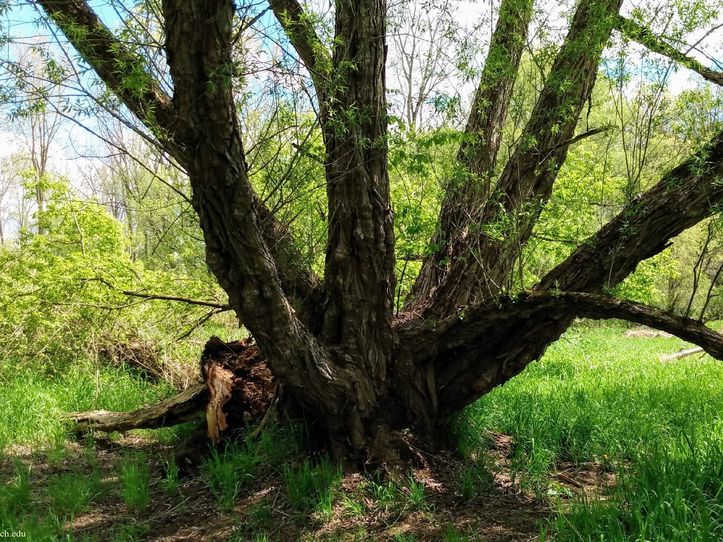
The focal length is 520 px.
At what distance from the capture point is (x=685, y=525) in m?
2.32

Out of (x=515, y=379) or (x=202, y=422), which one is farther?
(x=515, y=379)

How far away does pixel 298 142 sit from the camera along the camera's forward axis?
339 cm

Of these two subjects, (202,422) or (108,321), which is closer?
(202,422)

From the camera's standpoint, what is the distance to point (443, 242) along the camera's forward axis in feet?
14.2

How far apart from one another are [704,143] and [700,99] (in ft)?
1.29

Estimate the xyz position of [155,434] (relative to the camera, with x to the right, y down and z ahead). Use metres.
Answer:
(-1.98, 1.58, 5.20)

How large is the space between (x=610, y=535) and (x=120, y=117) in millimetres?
3308

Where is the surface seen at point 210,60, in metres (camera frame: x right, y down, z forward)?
(-0.70, -0.98, 2.47)

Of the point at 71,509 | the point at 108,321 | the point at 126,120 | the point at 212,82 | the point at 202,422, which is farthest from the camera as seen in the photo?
the point at 108,321

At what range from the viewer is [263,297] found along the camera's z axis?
3173 mm

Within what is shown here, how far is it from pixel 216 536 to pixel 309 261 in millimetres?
1847

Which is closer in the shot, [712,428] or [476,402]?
[712,428]

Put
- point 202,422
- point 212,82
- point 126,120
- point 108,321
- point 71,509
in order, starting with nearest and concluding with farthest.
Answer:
point 212,82, point 126,120, point 71,509, point 202,422, point 108,321

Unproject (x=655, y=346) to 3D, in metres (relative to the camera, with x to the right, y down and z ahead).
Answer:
(6.79, 1.73, 11.44)

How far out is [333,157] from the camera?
3.33m

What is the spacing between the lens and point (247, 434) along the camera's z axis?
4.18m

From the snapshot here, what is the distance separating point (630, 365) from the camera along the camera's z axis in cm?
758

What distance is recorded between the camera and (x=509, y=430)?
4572mm

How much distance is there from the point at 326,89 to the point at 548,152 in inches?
80.9

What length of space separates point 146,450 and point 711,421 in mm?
4889

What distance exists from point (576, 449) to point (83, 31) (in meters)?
4.33

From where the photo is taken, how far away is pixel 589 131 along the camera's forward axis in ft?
12.2
